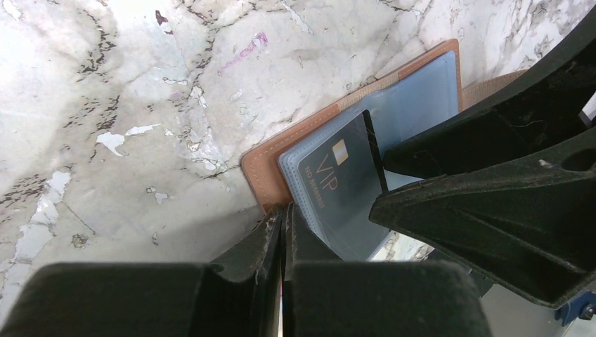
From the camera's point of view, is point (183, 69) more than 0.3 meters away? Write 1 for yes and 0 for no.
0

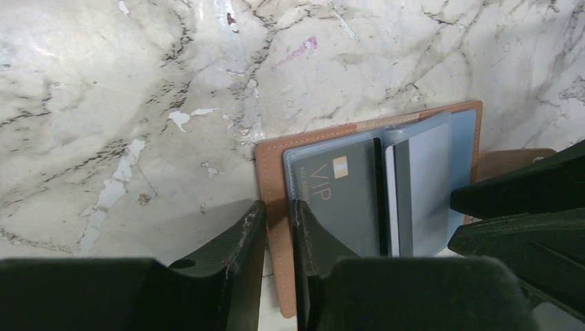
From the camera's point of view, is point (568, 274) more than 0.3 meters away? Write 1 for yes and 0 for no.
0

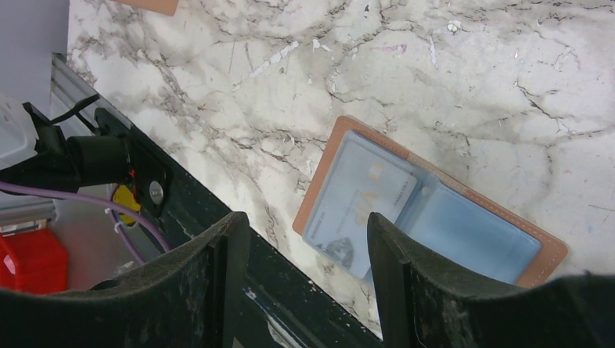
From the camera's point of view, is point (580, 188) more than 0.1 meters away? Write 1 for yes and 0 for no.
1

